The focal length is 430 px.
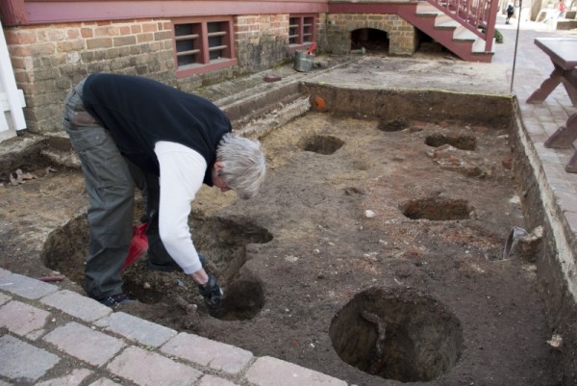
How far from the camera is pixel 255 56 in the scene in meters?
8.27

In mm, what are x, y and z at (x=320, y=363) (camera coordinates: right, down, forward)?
(171, 906, 2309)

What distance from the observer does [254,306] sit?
3.09 metres

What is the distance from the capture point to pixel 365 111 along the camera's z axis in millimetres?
7141

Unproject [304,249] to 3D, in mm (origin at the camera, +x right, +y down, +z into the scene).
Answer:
(122, 436, 3330)

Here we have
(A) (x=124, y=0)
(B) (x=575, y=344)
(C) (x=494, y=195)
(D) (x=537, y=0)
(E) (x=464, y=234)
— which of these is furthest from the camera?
(D) (x=537, y=0)

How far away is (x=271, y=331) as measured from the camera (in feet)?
8.29

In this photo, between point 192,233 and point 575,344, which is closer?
point 575,344

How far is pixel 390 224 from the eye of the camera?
3.71 meters

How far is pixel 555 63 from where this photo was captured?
5293mm

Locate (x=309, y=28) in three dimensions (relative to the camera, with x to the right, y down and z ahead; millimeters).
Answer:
(513, -4078, 10758)

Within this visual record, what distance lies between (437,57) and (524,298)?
9028 mm

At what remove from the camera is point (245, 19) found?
7840 mm

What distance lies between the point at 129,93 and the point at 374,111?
5.34m

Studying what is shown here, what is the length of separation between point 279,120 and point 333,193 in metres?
2.45

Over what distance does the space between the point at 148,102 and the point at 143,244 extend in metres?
1.37

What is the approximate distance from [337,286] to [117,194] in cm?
153

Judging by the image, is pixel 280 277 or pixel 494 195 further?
pixel 494 195

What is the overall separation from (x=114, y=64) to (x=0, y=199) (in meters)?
2.36

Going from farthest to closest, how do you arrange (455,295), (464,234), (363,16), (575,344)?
(363,16) → (464,234) → (455,295) → (575,344)

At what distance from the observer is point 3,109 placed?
4285 mm

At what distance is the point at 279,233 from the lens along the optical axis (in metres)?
3.56
